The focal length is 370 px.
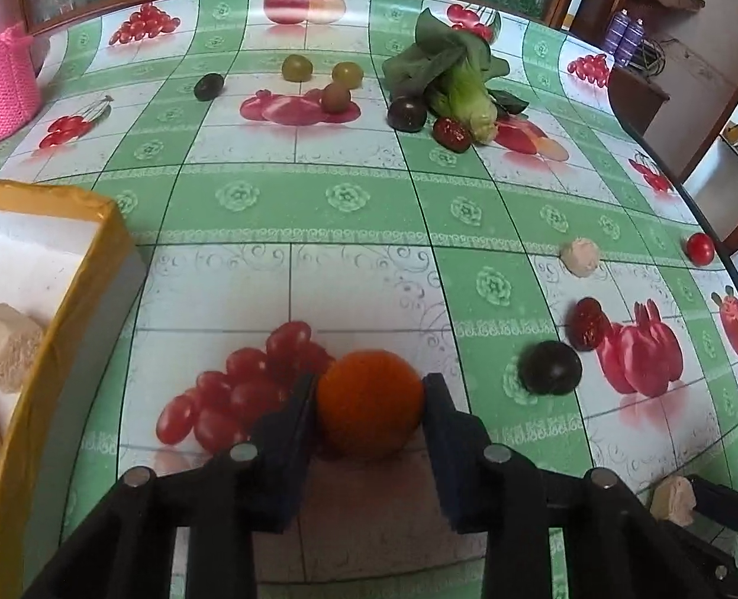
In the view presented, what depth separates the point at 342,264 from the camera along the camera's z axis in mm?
162

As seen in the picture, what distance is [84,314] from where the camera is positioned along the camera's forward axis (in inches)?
3.79

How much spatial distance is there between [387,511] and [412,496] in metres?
0.01

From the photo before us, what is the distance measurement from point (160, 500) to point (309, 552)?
5.8 cm

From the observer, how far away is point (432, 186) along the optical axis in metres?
0.20

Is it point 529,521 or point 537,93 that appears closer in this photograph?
point 529,521

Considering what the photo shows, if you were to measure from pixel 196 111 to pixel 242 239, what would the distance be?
138 mm

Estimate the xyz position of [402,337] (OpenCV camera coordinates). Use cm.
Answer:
(1.4, 1.6, 14.7)

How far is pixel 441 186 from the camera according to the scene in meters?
0.20

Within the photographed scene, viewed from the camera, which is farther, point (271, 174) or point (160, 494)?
point (271, 174)

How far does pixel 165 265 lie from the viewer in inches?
5.75

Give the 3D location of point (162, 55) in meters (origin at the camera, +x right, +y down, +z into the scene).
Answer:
(-0.217, -0.254, 0.271)

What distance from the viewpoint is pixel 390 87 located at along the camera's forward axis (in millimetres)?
260

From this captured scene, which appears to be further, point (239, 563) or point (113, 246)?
point (113, 246)

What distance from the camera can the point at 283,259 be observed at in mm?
159

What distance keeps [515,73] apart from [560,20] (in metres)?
0.98

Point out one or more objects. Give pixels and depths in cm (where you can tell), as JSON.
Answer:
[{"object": "yellow-rimmed white tray", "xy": [49, 356]}, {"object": "dark plum", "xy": [550, 368], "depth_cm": 13.0}, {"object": "orange", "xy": [370, 403], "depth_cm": 9.9}, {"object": "bok choy", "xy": [457, 78], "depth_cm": 22.3}, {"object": "cherry tomato", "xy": [700, 249]}, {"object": "red date", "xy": [587, 323], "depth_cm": 15.3}]

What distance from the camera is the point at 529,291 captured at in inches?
6.80
